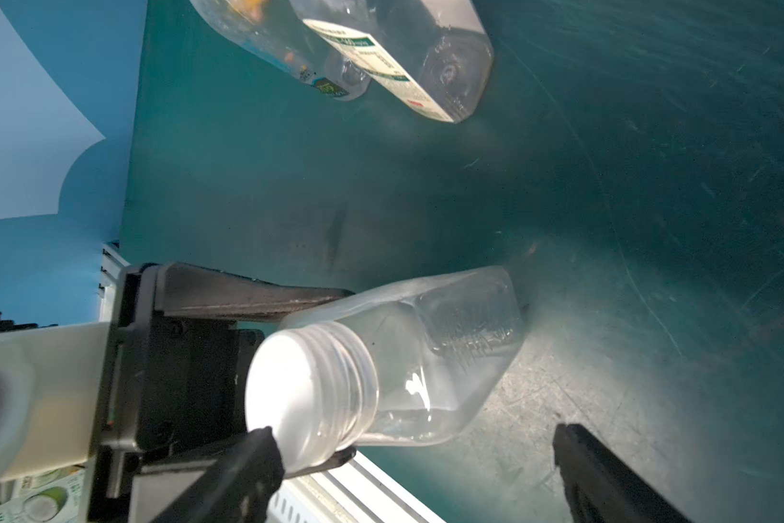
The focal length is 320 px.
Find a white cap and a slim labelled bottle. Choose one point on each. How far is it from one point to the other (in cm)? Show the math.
White cap: pixel (312, 383), depth: about 9.2 cm
Slim labelled bottle: pixel (335, 361), depth: about 9.9 cm
Offset across the image: about 0.7 cm
Depth offset = 9.9 - 9.2 = 0.7 cm
Total distance = sqrt(offset across the image^2 + depth offset^2) = sqrt(0.7^2 + 0.7^2) = 1.0 cm
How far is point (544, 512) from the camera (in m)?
0.222
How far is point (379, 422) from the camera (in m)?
0.105
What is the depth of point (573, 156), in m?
0.211
